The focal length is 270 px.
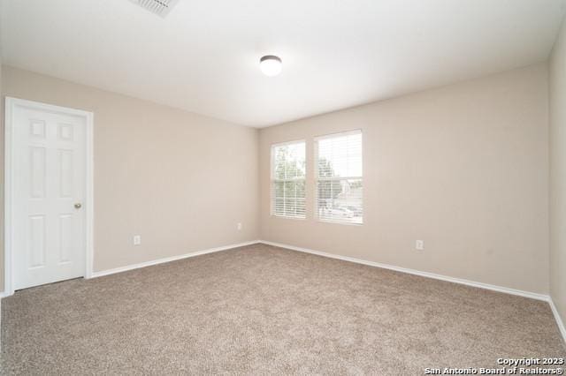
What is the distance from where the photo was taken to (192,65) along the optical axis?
2869 millimetres

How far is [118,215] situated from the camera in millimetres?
3697

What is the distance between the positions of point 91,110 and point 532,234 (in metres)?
5.31

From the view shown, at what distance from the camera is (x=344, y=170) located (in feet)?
14.5

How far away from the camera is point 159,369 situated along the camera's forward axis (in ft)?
5.57

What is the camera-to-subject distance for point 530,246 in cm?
282

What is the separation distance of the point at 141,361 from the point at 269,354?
33.1 inches

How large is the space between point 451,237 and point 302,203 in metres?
2.42

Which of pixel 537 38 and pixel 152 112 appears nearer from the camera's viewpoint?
pixel 537 38

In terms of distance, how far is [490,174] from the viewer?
9.99ft

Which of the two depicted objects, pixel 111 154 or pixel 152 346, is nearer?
pixel 152 346

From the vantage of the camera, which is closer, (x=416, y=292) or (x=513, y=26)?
(x=513, y=26)

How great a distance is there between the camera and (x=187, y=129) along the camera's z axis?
4492mm

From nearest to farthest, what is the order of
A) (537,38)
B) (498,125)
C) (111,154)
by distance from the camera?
(537,38)
(498,125)
(111,154)

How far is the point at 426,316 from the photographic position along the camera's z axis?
2.40m

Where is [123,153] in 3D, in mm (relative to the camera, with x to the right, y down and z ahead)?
(-2220, -486, 3748)

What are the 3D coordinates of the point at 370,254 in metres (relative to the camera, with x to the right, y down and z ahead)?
(1.32, 1.00, 4.04)

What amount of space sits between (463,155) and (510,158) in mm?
433

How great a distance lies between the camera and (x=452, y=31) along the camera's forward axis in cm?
226

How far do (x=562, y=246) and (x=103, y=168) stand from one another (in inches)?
191

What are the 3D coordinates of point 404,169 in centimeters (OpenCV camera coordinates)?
(168, -26, 372)

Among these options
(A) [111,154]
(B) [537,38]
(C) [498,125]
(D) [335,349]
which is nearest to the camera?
(D) [335,349]

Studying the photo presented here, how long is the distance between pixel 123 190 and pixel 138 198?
23 centimetres
